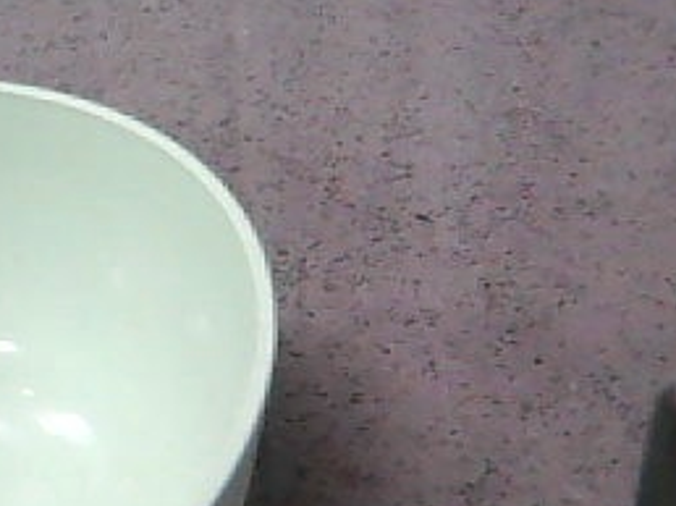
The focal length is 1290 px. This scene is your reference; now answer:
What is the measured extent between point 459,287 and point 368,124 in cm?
9.8

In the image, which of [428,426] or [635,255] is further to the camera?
[635,255]

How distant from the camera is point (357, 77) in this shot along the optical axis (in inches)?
20.23

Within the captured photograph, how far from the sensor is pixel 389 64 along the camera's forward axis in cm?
52.1

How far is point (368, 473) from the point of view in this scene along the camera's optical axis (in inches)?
13.93

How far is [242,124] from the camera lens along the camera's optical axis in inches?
19.20

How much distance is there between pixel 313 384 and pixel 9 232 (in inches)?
3.94

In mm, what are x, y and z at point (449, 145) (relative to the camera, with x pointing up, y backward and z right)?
(39, -475, 40)

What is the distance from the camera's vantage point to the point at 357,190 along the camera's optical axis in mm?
454

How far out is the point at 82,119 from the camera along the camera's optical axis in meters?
0.317

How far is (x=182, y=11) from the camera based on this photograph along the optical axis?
55.8 cm

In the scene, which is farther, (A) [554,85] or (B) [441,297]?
(A) [554,85]

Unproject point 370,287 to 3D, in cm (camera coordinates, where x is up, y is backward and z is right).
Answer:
(-1.1, -41.4, 1.0)

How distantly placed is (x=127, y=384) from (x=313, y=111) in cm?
19.1

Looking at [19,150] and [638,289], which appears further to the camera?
[638,289]

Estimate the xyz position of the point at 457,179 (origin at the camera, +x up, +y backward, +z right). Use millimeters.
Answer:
(26, -459, 42)

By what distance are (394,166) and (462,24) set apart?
0.351 ft

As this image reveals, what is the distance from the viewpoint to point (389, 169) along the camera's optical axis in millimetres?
464

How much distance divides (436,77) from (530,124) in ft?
0.156

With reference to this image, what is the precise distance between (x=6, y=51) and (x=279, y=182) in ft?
0.502

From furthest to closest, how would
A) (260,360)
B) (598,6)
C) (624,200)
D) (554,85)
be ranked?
(598,6), (554,85), (624,200), (260,360)

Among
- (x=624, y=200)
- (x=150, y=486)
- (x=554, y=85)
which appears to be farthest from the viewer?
(x=554, y=85)

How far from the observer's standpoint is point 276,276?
41.8 centimetres
